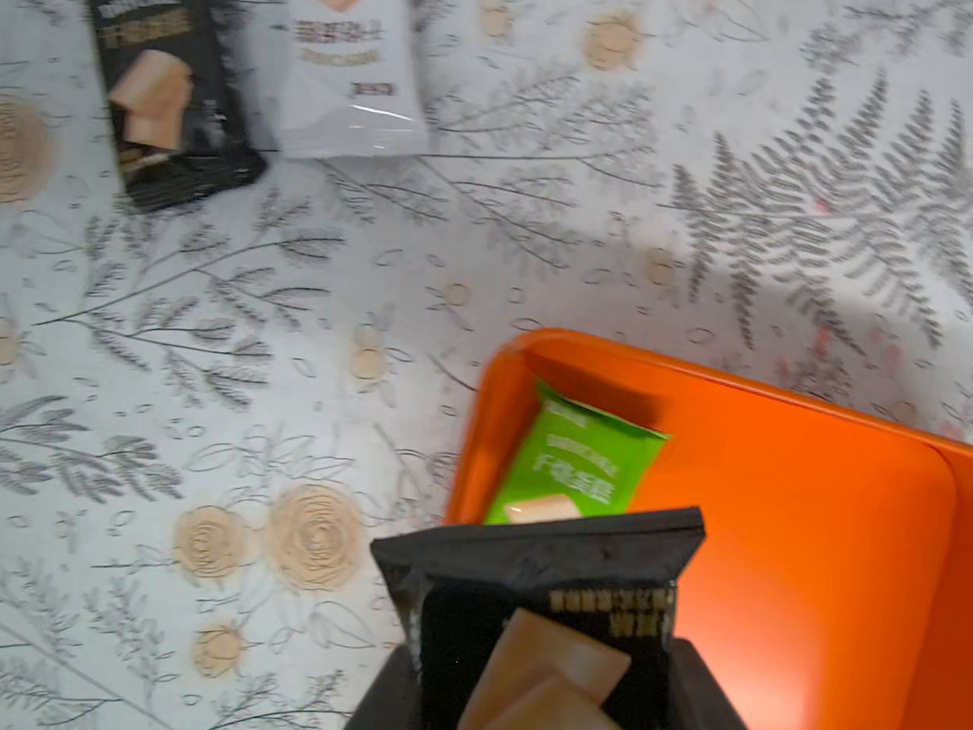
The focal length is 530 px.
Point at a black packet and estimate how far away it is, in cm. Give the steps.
Position in the image: (187, 155)
Edge pixels: (103, 84), (223, 56)
Size in the image = sqrt((223 - 103)**2 + (84 - 56)**2) = 123 px
True size ~ 4.3 cm
Depth = focal length * true size / size in the image = 530 * 4.3 / 123 = 18.5 cm
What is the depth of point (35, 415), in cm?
20.3
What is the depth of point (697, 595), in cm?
20.3
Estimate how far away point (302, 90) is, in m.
0.190
